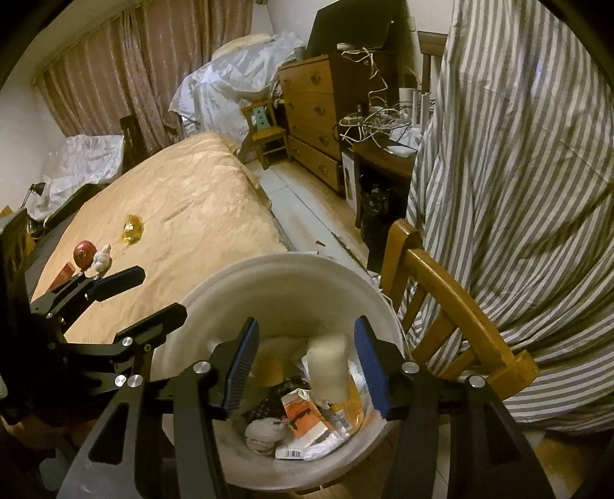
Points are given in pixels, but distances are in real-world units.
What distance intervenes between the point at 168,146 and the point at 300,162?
158.0 centimetres

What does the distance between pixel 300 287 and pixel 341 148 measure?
1.019 m

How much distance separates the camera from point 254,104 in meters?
1.667

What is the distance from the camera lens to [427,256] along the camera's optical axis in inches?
10.68

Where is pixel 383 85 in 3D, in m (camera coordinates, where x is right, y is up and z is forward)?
(0.363, 0.819, 0.835)

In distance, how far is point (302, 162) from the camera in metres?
1.632

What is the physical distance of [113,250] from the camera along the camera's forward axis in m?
0.450

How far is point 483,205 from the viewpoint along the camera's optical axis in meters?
0.391

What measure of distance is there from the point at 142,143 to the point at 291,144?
167.6 centimetres

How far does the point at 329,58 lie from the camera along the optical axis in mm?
764

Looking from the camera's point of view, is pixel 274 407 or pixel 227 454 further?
pixel 274 407

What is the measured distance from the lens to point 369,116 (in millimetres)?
847

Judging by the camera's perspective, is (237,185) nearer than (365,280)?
No

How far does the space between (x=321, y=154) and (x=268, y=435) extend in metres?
1.376

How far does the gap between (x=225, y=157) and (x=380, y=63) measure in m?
0.841

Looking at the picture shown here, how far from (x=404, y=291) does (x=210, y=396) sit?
31.4 centimetres

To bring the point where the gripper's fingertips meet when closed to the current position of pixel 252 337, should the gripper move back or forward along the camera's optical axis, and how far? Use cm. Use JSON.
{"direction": "back", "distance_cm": 2.4}

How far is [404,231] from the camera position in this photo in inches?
10.93

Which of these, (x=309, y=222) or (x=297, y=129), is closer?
(x=309, y=222)

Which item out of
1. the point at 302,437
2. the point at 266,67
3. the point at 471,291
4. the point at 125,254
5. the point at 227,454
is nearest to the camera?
the point at 227,454

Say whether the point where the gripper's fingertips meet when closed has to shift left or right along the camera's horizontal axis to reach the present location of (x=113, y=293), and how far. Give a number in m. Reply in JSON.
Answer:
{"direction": "left", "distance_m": 0.174}

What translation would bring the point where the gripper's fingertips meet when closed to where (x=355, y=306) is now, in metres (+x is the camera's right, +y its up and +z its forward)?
(0.055, -0.017, 0.133)

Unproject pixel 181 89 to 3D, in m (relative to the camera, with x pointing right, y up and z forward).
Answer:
(-1.238, 1.685, 1.620)

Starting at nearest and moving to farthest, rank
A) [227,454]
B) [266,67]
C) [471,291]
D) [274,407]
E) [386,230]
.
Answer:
[227,454]
[274,407]
[471,291]
[386,230]
[266,67]

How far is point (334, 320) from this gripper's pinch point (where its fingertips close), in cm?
19.5

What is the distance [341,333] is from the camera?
1.044ft

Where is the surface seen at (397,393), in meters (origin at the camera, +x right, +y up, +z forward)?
(0.031, -0.045, 0.066)
